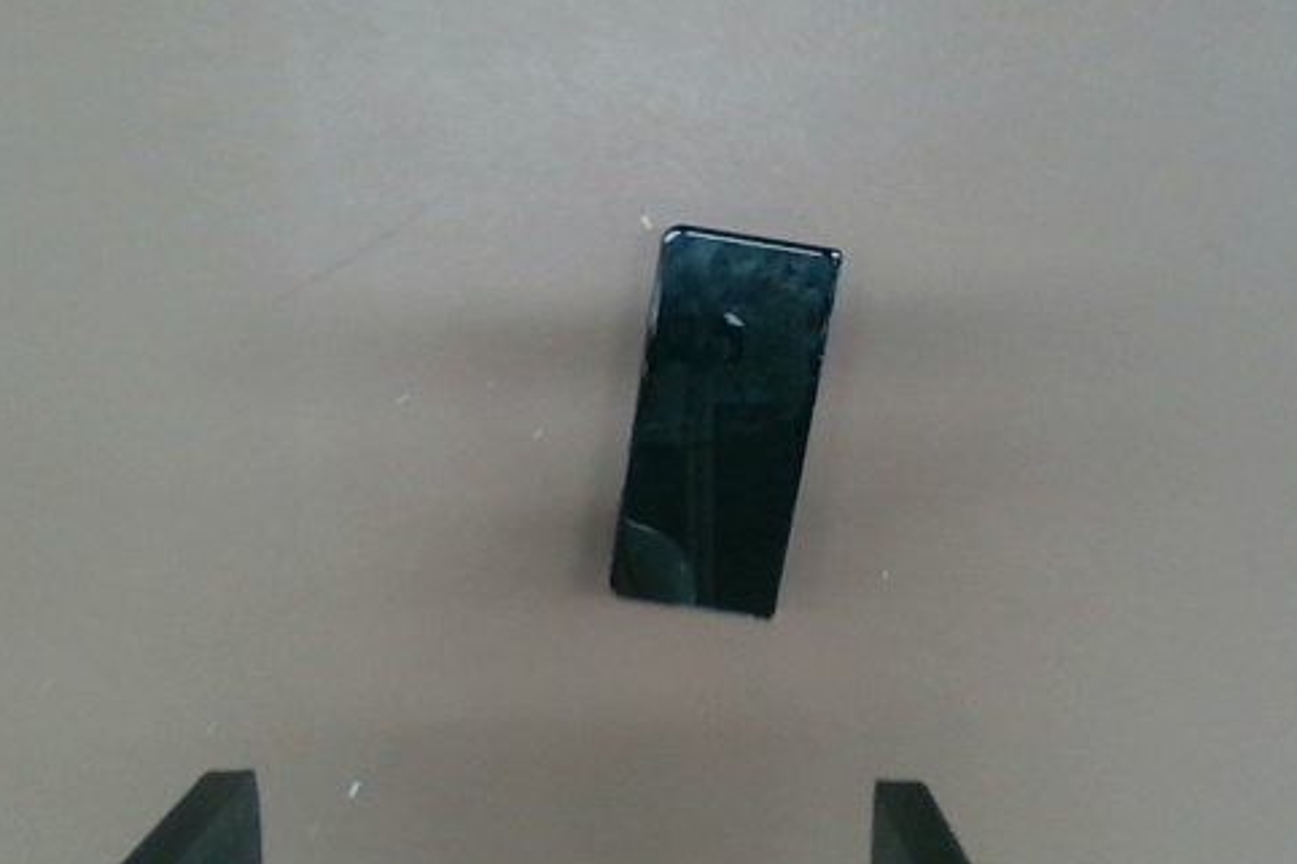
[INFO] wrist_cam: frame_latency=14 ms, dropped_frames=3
Prompt: How much length does the phone seen at (730, 421) have?
Response: Approximately 6.1in

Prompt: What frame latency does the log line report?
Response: The log line reports a frame latency of 14 ms.

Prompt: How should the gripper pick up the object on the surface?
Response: Grip it gently by its two long sides, since its glossy surface may be slippery or easy to scratch.

Prompt: I need the width of the phone seen at (730, 421).
Response: Approximately 2.8in

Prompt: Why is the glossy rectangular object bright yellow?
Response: It isn't yellow; the glossy rectangular object is black.

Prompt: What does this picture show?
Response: A shiny dark rectangular object, which looks like a phone, lies on a plain greyish-brown surface with a few pale specks, and two dark gripper tips show at the bottom edge.

